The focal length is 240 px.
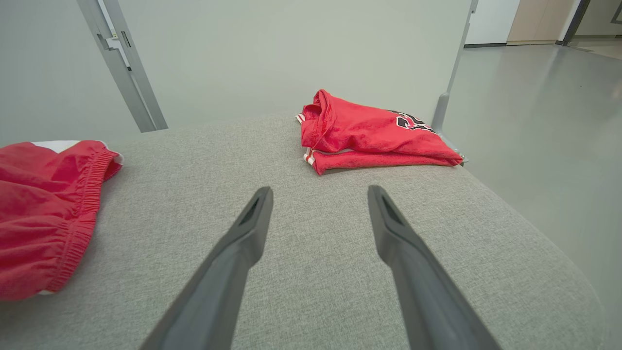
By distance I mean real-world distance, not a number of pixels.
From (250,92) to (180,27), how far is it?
22.5 centimetres

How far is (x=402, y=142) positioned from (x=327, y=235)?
0.545 ft

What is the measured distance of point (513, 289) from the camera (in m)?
0.18

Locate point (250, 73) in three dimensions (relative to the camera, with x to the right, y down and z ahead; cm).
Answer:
(-16.9, -28.4, 67.0)

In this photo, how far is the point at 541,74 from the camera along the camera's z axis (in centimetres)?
237.8

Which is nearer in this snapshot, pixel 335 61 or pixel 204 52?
pixel 204 52

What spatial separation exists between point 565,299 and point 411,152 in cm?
19.8

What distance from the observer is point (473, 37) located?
2895 millimetres

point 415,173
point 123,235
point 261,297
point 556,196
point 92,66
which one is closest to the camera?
point 261,297

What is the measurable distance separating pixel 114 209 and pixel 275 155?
18.6 cm

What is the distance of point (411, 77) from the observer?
81.4 cm

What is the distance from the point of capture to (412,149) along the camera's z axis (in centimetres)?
31.2

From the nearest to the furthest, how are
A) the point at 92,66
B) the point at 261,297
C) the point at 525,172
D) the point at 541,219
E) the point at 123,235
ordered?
the point at 261,297 → the point at 123,235 → the point at 92,66 → the point at 541,219 → the point at 525,172

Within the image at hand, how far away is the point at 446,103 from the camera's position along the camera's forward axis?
913 millimetres

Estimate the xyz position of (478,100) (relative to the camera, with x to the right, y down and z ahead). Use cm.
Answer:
(139.0, -61.1, 195.3)

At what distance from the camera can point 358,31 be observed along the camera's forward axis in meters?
0.68

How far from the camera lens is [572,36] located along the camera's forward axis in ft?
9.64

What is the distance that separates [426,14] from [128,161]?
84.4 centimetres

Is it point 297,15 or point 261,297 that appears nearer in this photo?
point 261,297

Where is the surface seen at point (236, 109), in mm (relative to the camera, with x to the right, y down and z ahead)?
(-222, -196, 720)

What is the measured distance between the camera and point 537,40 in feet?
10.00

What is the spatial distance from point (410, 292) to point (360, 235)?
158 mm

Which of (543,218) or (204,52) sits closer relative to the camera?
(204,52)
